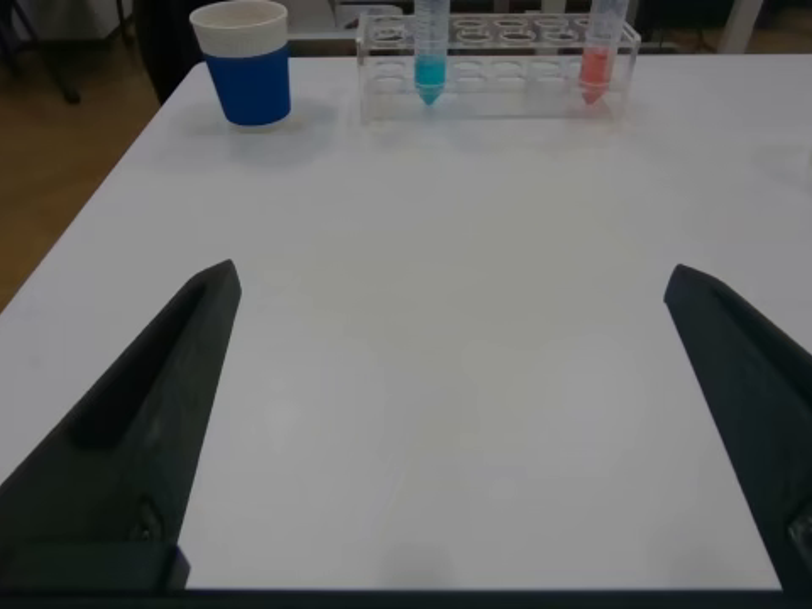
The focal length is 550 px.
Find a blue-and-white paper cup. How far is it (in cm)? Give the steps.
Location: (241, 83)
Edges: (207, 65), (286, 61)
Span in the image = sqrt((286 - 207)^2 + (65 - 61)^2) = 79 px
Real span: about 6.4 cm
Depth = focal length * real span / span in the image = 550 * 6.4 / 79 = 44.6 cm
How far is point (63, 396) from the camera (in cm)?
27.9
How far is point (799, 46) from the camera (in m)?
2.696
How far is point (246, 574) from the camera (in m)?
0.216
